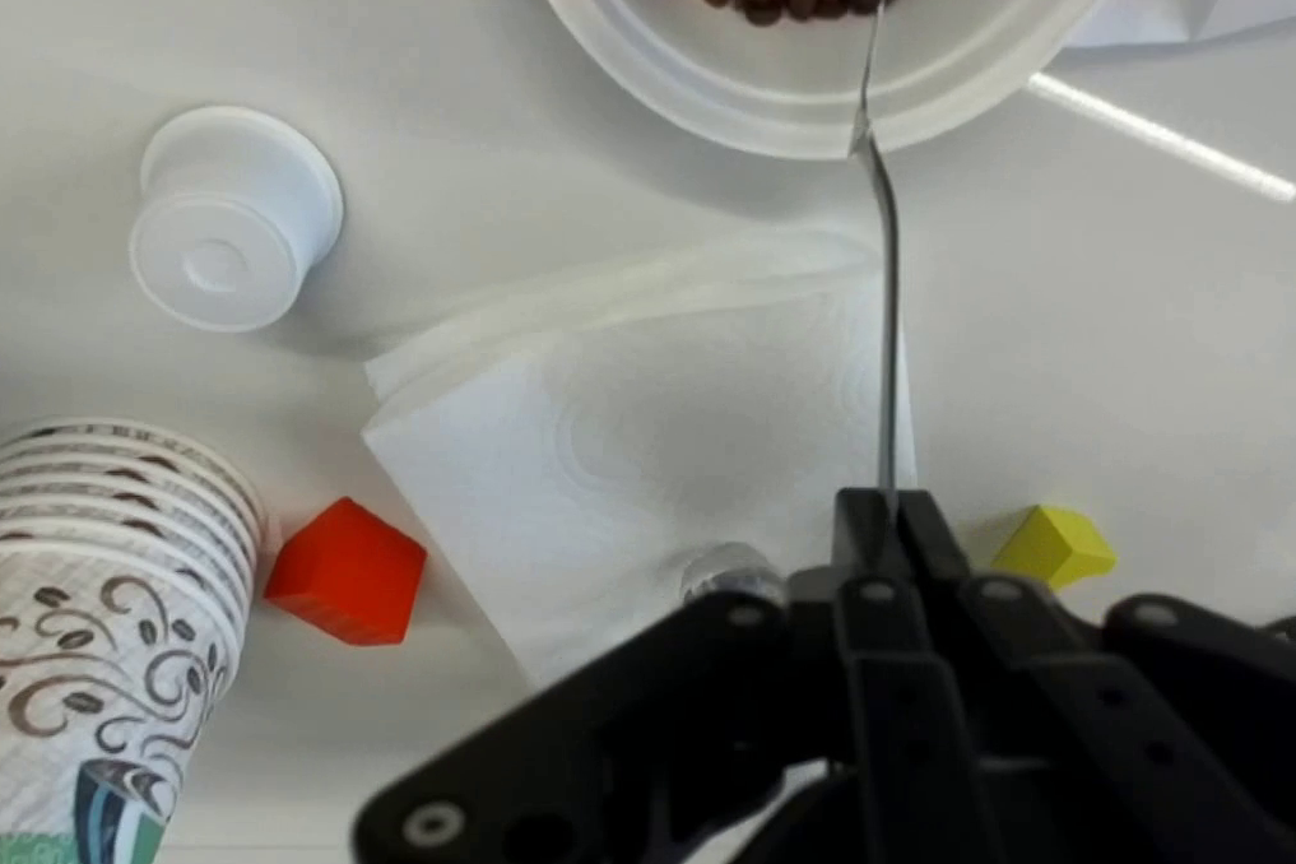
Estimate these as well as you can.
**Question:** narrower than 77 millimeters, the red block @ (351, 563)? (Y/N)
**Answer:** Y

